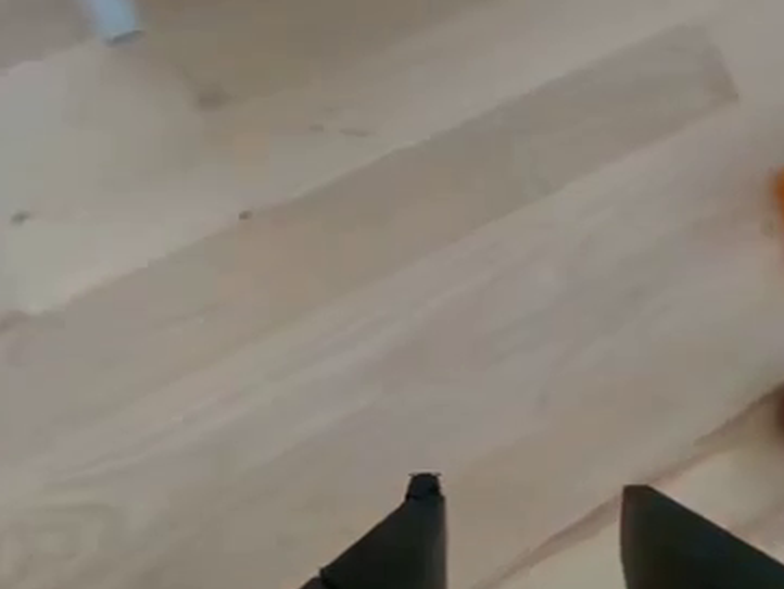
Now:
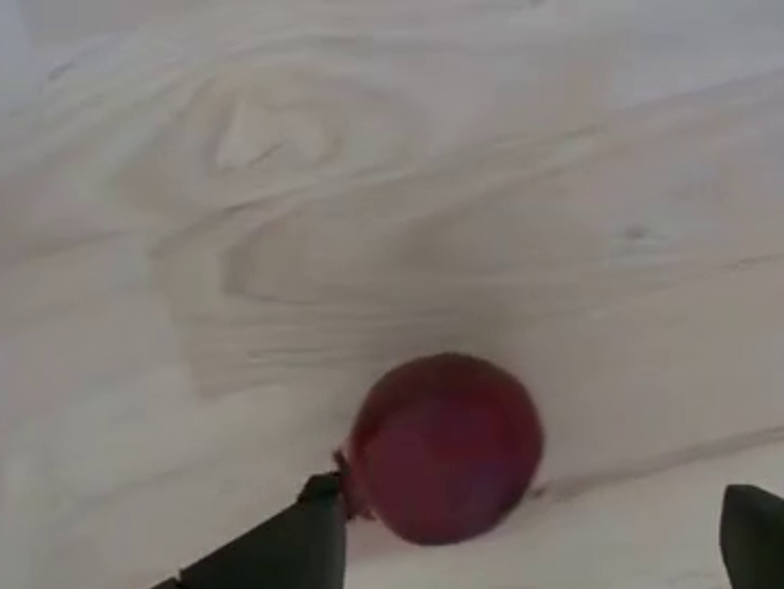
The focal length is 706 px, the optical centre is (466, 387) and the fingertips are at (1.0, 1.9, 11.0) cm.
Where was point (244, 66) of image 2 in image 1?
[0, 514]
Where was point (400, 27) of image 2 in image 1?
[100, 463]
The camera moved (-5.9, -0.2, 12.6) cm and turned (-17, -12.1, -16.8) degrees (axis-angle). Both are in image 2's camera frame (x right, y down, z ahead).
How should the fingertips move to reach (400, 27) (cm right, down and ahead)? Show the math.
In image 1: (100, 463)
Lens distortion: small
Without the rotation = (100, 463) rotated by (17, 12.1, 16.8) degrees = (288, 173)
Parallax in y = 173 − 27 = 146 px
Pixels from centre = 173 − 387 = -214 px
Depth = (focal length × move down − pixels from centre × move ahead) ÷ parallax = (706 × (-0.2) − (-214) × 12.6) ÷ 146 = (-141.2 − (-2696.4)) ÷ 146 = 2555.2 ÷ 146 = 17.5 cm
Right of the camera = (x − centre x) × depth ÷ focal length = (400 − 466) × 17.5 ÷ 706 = -1.6 cm
Down from the camera = (y − centre y) × depth ÷ focal length = (27 − 387) × 17.5 ÷ 706 = -8.9 cm
From the fingertips = (right, down, depth) − fingertips = (-1.6, -8.9, 17.5) − (1.0, 1.9, 11.0) = (-2.6, -10.8, 6.5) cm
Would closing now pinch that exact spot? no
